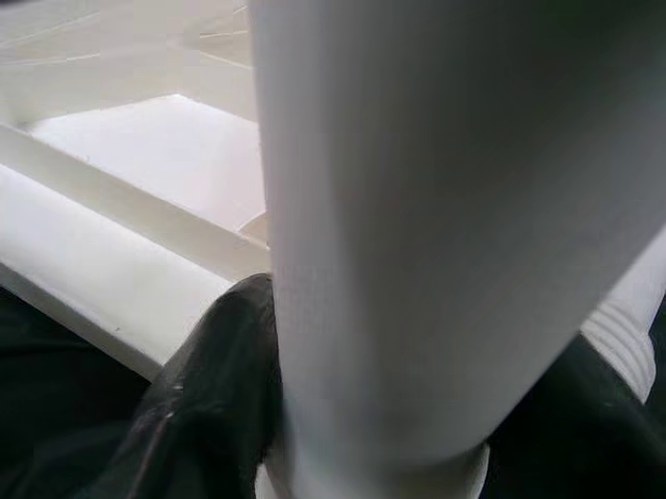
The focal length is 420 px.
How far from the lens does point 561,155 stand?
4.7 centimetres

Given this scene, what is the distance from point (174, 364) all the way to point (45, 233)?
140 millimetres

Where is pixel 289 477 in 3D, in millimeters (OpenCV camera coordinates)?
(-7, 39, 69)

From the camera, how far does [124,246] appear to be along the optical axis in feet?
0.528

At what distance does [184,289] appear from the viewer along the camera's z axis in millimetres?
151

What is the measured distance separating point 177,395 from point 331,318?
2.3cm

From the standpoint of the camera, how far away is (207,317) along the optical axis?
0.066 metres

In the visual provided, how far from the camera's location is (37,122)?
230mm

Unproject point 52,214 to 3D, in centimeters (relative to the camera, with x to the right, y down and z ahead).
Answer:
(-11.3, -1.2, 17.0)

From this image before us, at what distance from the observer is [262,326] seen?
64 mm

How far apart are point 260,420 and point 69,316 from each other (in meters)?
0.117

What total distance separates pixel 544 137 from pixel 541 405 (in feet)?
0.117

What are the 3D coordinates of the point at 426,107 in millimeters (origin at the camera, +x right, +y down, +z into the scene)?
(10, -15, 46)

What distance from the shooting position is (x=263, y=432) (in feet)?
0.207

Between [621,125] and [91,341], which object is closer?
[621,125]

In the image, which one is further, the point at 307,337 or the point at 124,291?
the point at 124,291

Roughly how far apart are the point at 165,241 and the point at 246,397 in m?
0.119

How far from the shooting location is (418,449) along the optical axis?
0.057 meters

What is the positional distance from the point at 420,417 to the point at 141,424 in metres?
0.037

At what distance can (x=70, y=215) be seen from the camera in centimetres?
16.9

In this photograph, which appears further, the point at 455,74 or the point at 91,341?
the point at 91,341
